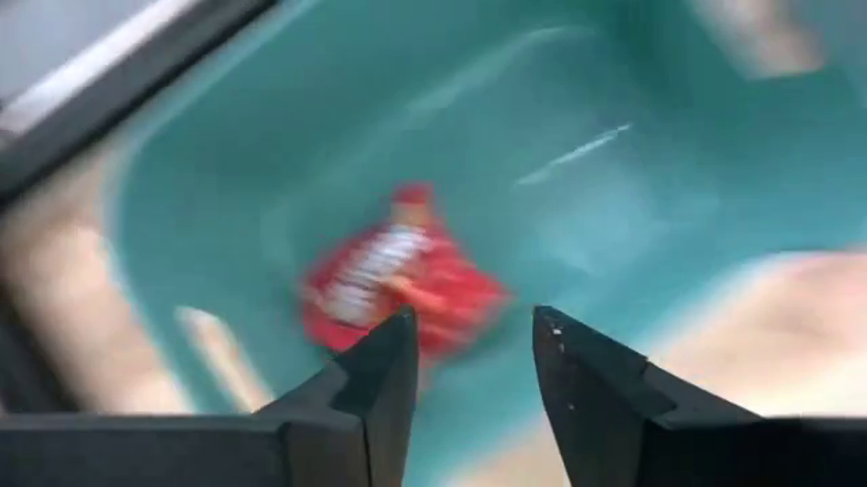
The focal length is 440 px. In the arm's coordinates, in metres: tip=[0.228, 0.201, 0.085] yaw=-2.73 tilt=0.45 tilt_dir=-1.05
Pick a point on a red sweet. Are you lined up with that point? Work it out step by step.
Red sweet: pixel (401, 265)
Spot straight below the gripper: (472, 310)
Offset right in the image ≈ -0.029 m
Offset up in the image ≈ 0.019 m
Image right, in the arm's axes = (cos(yaw), sin(yaw)) = (cos(-2.73), sin(-2.73)) = (-0.916, -0.400)
Image up, in the arm's axes = (-sin(yaw), cos(yaw)) = (0.400, -0.916)
Move = offset right × image right + offset up × image up = -0.029 × (-0.916, -0.400) + 0.019 × (0.400, -0.916) = (0.034, -0.006) m
New position = tip + move = (0.228, 0.201) + (0.034, -0.006) = (0.262, 0.195) m
Length of the move = √(0.034² + (-0.006)²) = 0.035 m
Lined up (within 0.02 m)? 0.035 ≥ 0.02, so no
